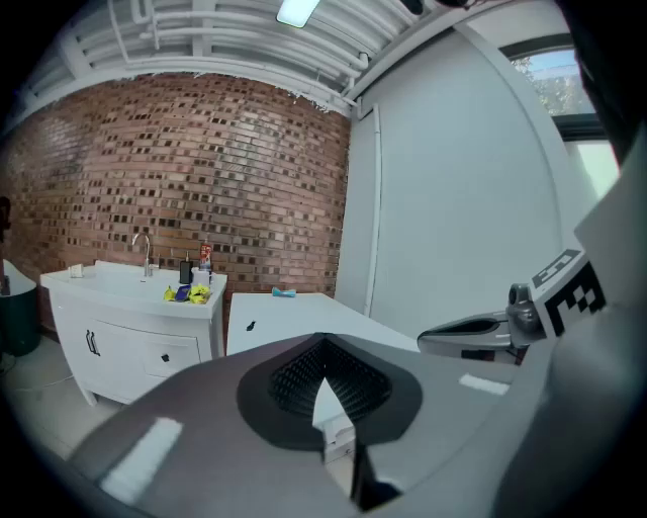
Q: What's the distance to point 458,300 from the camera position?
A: About 0.504 meters.
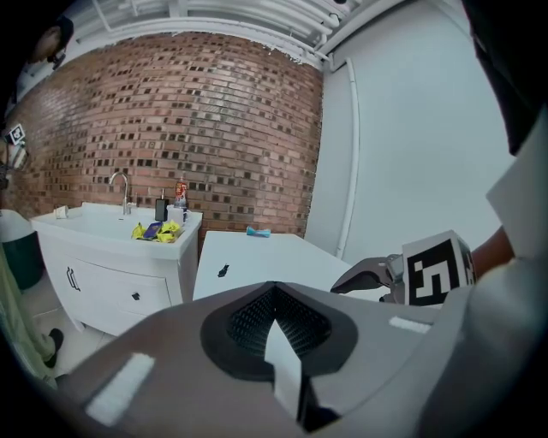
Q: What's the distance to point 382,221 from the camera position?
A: About 0.550 meters.
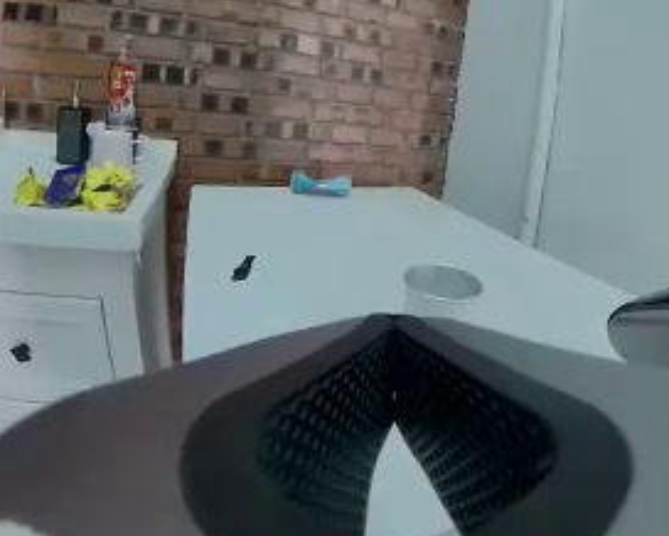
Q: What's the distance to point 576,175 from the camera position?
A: About 0.720 meters.
